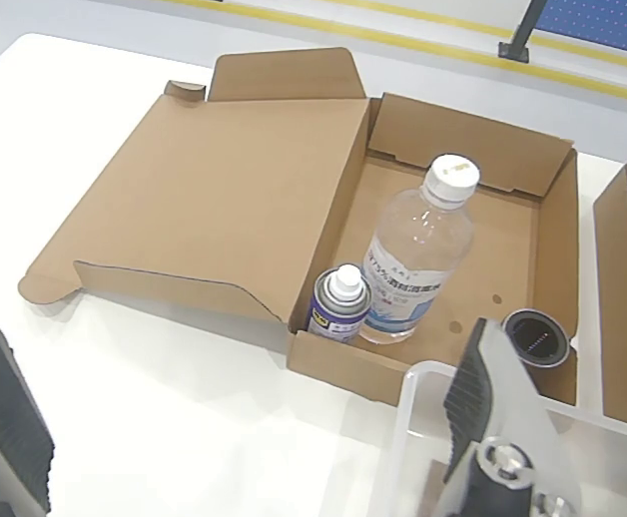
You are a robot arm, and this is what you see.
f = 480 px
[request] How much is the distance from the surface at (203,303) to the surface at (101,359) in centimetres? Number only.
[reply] 11.5
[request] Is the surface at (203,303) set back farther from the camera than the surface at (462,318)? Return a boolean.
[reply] false
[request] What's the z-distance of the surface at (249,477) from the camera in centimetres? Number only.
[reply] 35.8
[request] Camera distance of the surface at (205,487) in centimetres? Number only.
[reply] 34.8
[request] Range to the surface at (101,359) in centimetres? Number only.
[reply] 39.5
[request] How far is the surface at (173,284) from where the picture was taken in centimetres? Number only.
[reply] 36.1
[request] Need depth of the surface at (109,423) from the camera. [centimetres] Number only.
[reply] 36.4
